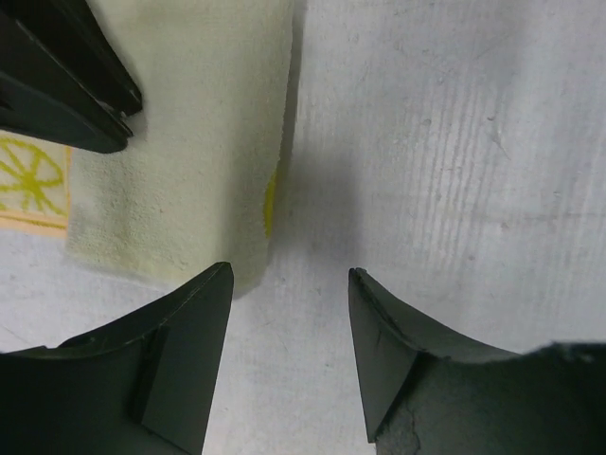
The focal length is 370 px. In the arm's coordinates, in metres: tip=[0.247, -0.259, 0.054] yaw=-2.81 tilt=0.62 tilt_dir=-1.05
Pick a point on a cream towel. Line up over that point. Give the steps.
Cream towel: pixel (167, 208)
Going straight down, the gripper lands at: (303, 245)
Gap right in the image ~ -0.065 m
Gap up in the image ~ 0.019 m
Image right, in the arm's axes = (cos(yaw), sin(yaw)) = (cos(-2.81), sin(-2.81)) = (-0.946, -0.326)
Image up, in the arm's axes = (-sin(yaw), cos(yaw)) = (0.326, -0.946)
Move = gap right * image right + gap up * image up = -0.065 * (-0.946, -0.326) + 0.019 * (0.326, -0.946) = (0.068, 0.003) m
New position = tip + move = (0.247, -0.259) + (0.068, 0.003) = (0.315, -0.256) m
Length of the move = sqrt(0.068**2 + 0.003**2) = 0.068 m
Lined up before the move (within 0.02 m)? 0.068 >= 0.02, so no
